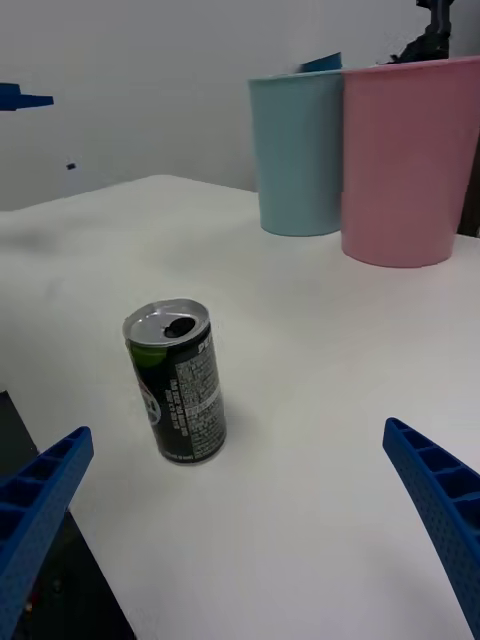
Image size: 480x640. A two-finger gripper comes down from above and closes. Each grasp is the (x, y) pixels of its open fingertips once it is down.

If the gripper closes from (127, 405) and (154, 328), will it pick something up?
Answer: Yes

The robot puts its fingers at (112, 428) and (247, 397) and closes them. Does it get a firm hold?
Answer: No

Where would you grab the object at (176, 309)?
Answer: [[116, 372], [230, 346]]

